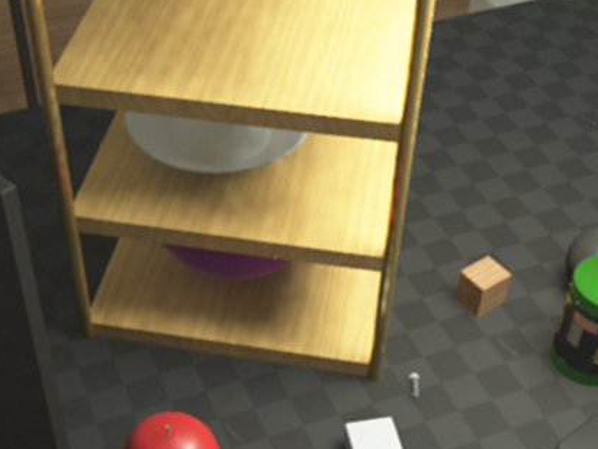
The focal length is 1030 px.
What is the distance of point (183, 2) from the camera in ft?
2.847

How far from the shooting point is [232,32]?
835 millimetres

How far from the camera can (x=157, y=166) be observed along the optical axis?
91.8 cm

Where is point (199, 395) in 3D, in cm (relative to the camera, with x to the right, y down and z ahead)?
(-8.9, 15.3, 91.8)

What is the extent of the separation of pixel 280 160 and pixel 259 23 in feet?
0.443

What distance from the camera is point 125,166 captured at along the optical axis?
3.006ft

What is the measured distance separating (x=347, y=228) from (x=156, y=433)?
0.230 m

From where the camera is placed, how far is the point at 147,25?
840 millimetres

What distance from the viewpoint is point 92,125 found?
3.961 ft

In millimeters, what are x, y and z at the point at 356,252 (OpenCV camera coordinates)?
(47, 23, 844)

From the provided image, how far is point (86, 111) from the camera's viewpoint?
1228mm

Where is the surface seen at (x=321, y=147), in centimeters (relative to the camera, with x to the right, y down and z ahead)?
(2.0, -7.0, 94.5)

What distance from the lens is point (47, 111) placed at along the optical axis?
2.581 ft

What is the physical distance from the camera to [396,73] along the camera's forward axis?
2.621 ft
